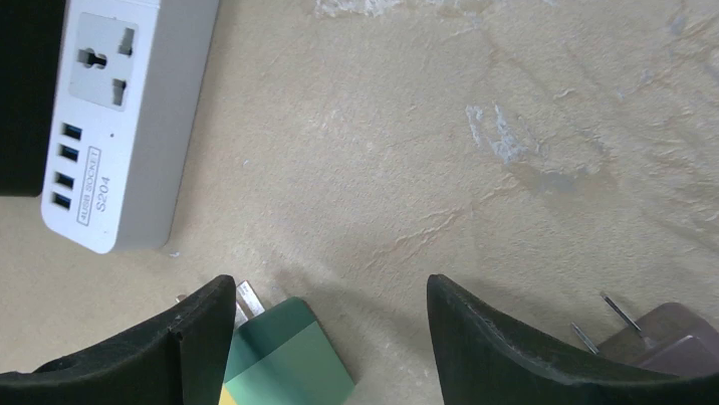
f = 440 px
- If the brown plug at 674,338 and the loose green plug at 291,386 traded places, would the brown plug at 674,338 then be on the right or left of the loose green plug at 291,386 in the photo?
- left
- Would a hand coming straight in from the left edge of the frame pass the brown plug at 674,338's horizontal position before reaching the loose green plug at 291,386's?
- no
